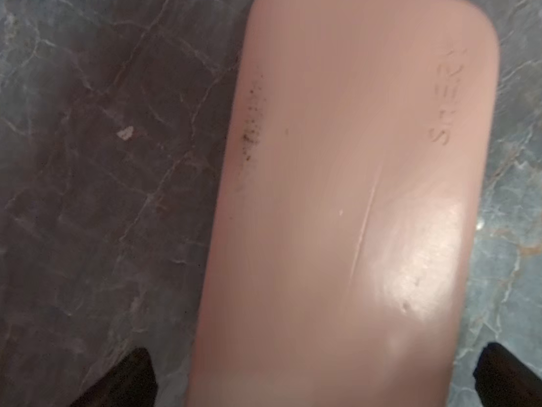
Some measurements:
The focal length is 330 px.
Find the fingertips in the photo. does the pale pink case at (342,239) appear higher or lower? higher
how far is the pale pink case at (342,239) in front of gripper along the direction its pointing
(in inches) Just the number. 0.4
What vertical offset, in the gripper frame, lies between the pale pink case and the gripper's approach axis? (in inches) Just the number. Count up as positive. 1.3
